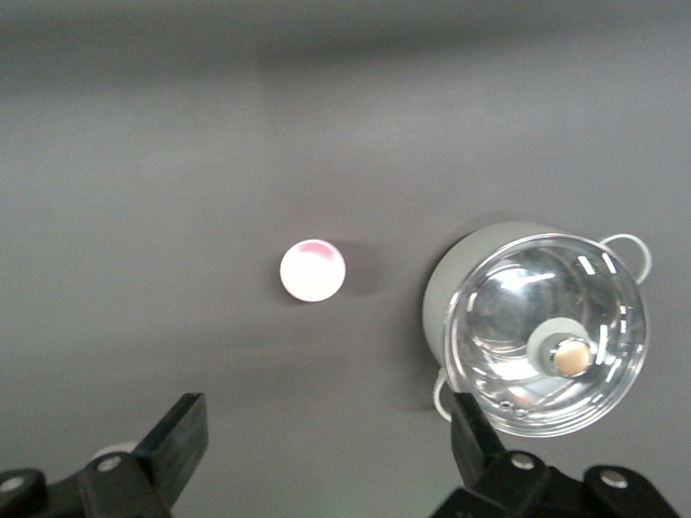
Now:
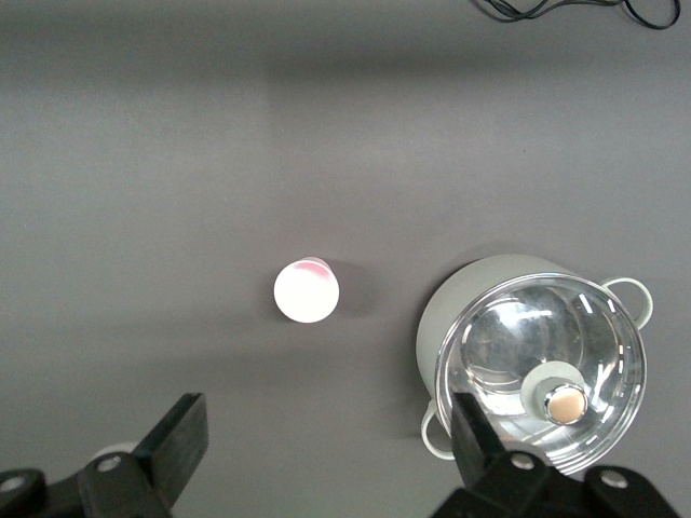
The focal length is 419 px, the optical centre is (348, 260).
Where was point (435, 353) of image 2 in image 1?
[441, 323]
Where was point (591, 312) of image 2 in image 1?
[592, 273]
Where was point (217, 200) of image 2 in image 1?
[219, 190]
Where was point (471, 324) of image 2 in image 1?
[475, 292]
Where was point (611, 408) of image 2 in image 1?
[618, 361]
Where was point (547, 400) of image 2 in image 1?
[553, 355]
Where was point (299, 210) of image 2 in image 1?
[299, 195]
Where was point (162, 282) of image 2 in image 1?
[171, 274]
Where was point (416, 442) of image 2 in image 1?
[430, 415]
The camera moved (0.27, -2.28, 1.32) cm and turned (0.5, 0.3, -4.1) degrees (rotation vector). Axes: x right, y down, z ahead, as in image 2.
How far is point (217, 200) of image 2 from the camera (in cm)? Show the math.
Match in image 1: (219, 190)
Lens distortion: small
Corrected for the turn = (219, 190) rotated by (-0.5, -0.3, 4.1) degrees = (222, 185)
Disparity in y = 185 − 200 = -15 px
Pixels from centre = 185 − 260 = -75 px
Depth = (focal length × move down − pixels from centre × move ahead) ÷ disparity = (419 × (-2.28) − (-75) × 1.32) ÷ (-15) = (-955.32 − (-99)) ÷ (-15) = -856.32 ÷ (-15) = 57.1 cm
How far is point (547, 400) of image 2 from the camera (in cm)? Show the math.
Match in image 1: (553, 355)
Lens distortion: small
Corrected for the turn = (553, 355) rotated by (-0.5, -0.3, 4.1) degrees = (543, 373)
Disparity in y = 373 − 400 = -27 px
Pixels from centre = 373 − 260 = 113 px
Depth = (focal length × move down − pixels from centre × move ahead) ÷ disparity = (419 × (-2.28) − 113 × 1.32) ÷ (-27) = (-955.32 − 149.16) ÷ (-27) = -1104.48 ÷ (-27) = 40.9 cm
